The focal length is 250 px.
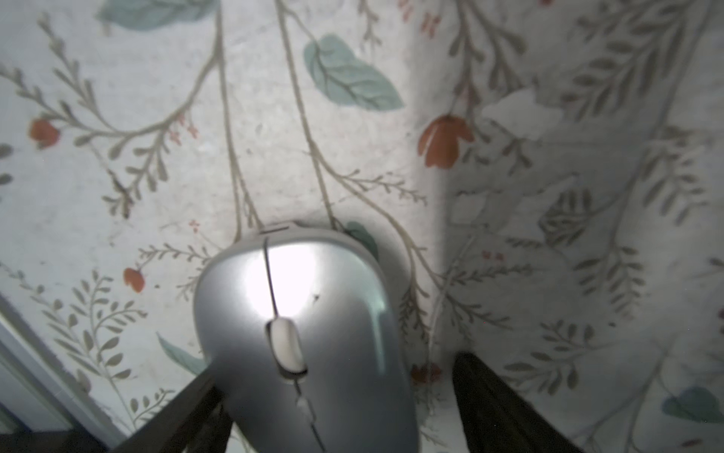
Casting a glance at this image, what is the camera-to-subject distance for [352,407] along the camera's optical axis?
0.241 ft

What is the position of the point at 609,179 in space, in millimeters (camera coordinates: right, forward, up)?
(67, 66, 10)

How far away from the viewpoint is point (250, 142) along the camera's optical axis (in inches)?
2.61

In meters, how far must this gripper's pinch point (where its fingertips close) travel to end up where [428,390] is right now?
0.032

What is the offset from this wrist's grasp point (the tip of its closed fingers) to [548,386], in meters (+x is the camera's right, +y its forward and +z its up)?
(0.075, 0.002, -0.008)

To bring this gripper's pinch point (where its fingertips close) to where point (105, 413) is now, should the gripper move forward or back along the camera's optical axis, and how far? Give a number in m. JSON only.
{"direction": "forward", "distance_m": 0.020}

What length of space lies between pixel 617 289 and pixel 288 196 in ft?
0.341

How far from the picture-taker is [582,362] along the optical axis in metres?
0.091

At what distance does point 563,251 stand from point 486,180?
3.3cm

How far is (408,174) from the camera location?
6.8 cm

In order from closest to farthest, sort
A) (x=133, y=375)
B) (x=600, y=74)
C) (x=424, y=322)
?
(x=600, y=74)
(x=424, y=322)
(x=133, y=375)

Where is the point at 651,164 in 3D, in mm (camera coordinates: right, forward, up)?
(76, 64, 14)

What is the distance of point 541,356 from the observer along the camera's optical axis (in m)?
0.090

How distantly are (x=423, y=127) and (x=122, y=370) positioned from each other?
0.467ft

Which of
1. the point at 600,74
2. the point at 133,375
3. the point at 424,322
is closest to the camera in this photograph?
the point at 600,74

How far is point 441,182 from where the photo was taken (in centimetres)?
6.8

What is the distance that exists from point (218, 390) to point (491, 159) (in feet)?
0.329

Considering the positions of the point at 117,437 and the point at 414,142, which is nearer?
the point at 414,142

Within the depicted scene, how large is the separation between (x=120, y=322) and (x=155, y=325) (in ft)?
0.042

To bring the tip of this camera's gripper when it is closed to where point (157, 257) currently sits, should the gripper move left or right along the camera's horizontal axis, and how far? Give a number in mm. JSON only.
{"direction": "left", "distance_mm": 63}

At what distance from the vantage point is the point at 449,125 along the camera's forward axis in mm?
62

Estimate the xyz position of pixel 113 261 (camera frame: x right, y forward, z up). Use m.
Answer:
(-0.077, 0.082, -0.012)

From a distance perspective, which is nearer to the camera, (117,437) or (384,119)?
(384,119)

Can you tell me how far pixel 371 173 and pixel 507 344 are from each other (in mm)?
74

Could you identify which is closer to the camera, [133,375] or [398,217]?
[398,217]

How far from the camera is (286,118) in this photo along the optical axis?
64 mm

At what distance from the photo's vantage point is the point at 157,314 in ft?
0.299
